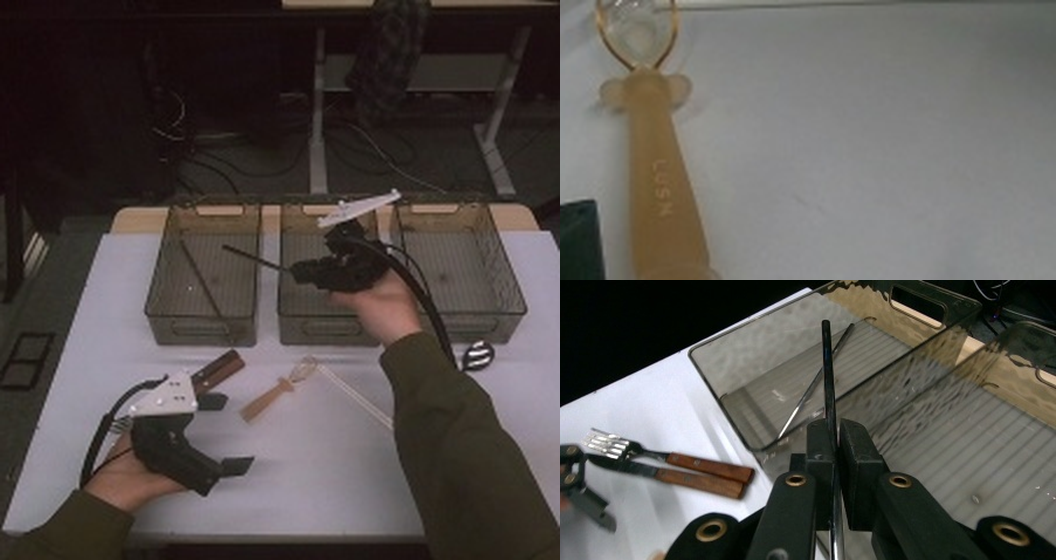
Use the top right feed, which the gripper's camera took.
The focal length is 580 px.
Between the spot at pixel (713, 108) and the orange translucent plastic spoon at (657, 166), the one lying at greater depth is the spot at pixel (713, 108).
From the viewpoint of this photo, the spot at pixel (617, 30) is 0.217 metres away.
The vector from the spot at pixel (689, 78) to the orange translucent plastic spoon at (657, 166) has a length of 0.046 metres.
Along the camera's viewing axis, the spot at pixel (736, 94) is 0.202 metres out.
